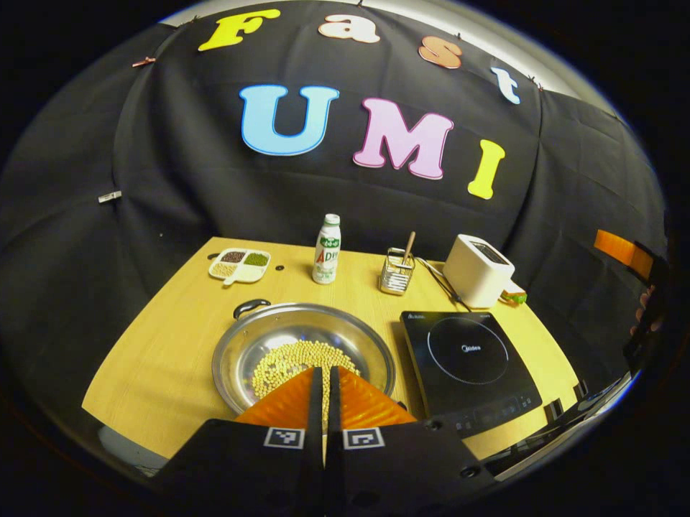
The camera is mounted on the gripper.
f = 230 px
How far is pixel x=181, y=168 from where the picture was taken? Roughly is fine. 57 cm
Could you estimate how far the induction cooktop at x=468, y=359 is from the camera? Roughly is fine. 36 cm
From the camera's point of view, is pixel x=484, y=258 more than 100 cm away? no
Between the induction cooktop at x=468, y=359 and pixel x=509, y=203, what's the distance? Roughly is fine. 90 cm
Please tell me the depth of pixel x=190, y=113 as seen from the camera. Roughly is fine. 47 cm
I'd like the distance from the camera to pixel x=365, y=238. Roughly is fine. 84 cm
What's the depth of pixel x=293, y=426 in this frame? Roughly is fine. 7 cm
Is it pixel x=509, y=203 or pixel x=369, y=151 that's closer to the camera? pixel x=369, y=151
